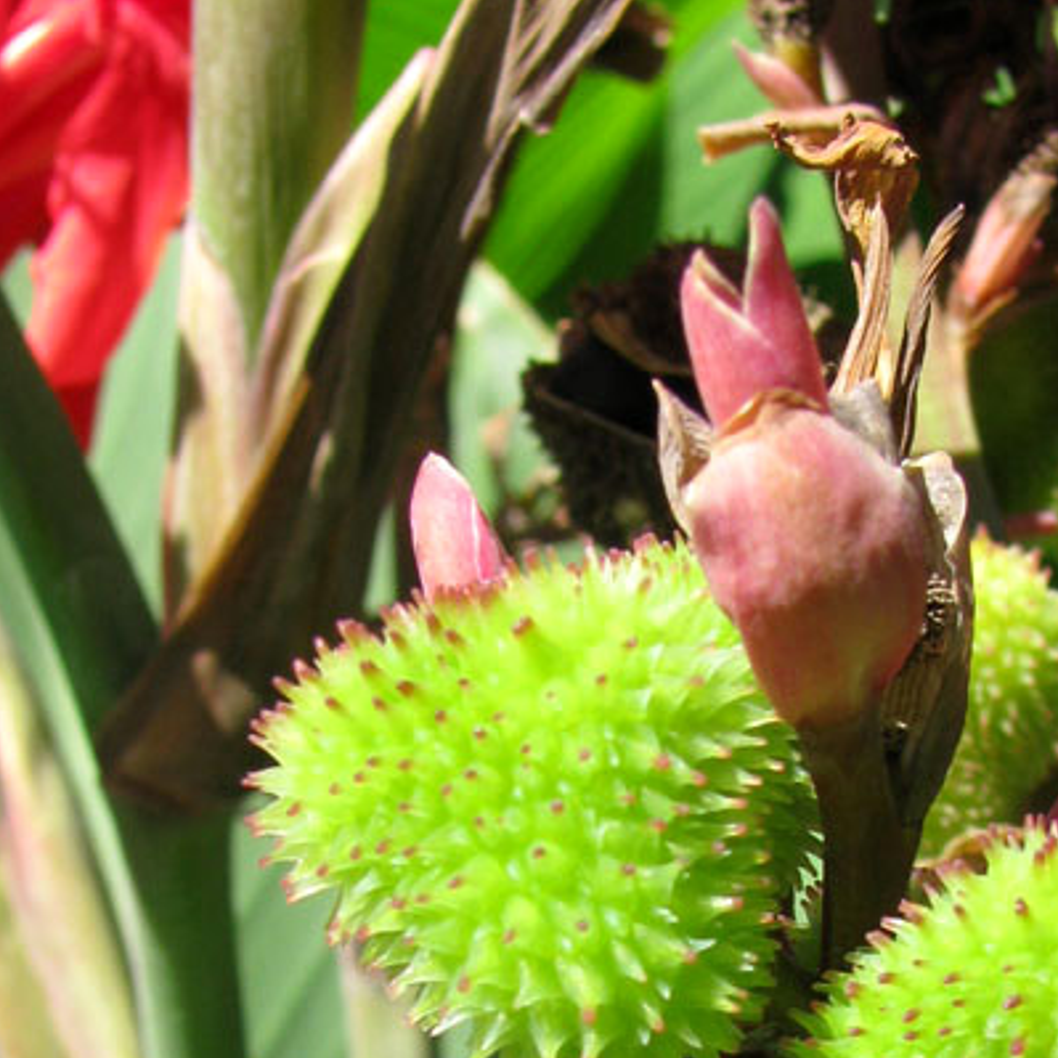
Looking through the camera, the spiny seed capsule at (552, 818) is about 0.170 metres away.
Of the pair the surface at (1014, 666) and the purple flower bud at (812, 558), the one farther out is the surface at (1014, 666).
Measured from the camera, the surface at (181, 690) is 0.254 metres away.
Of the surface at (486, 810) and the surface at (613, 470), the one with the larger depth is the surface at (613, 470).
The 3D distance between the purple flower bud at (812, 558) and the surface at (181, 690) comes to 0.096 metres.
